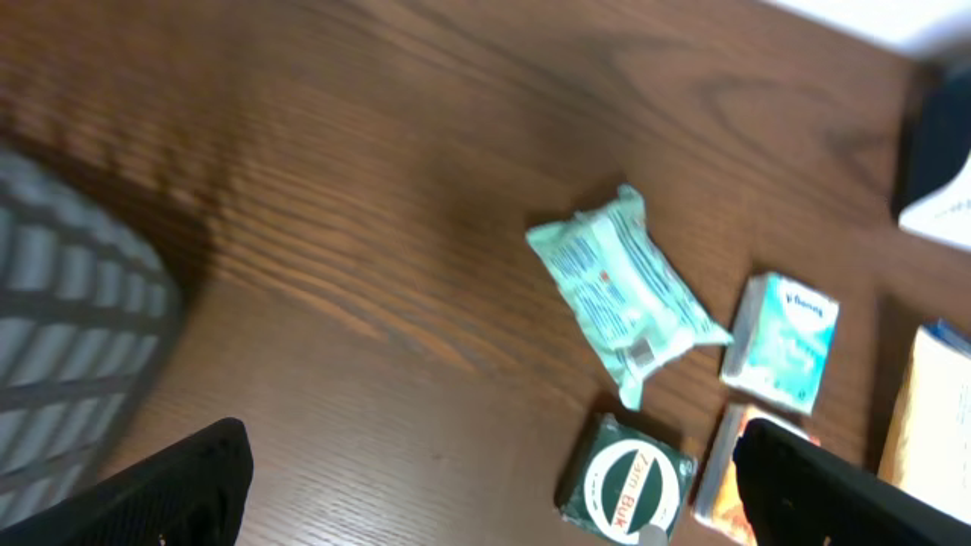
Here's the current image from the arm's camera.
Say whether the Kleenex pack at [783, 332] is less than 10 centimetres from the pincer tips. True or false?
False.
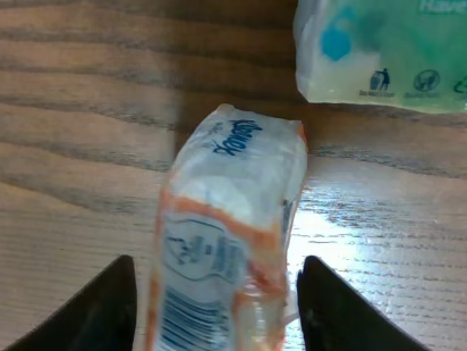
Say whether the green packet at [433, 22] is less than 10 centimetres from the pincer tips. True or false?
True.
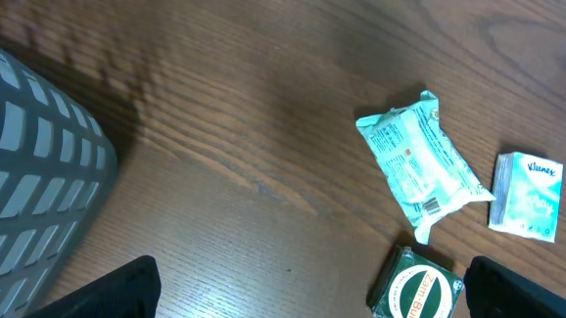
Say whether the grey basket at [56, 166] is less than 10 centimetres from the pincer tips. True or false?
False.
